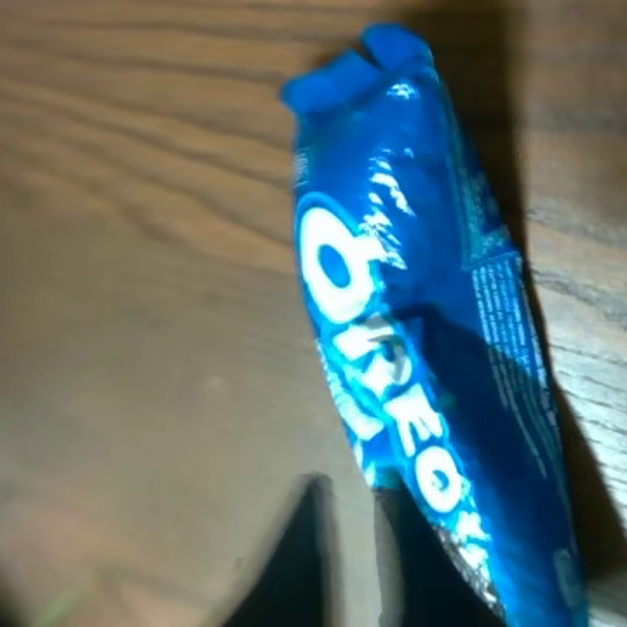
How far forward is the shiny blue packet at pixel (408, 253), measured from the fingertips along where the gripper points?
around 4.5 centimetres
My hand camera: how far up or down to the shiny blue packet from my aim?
up 3.2 centimetres
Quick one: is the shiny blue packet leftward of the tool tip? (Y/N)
N
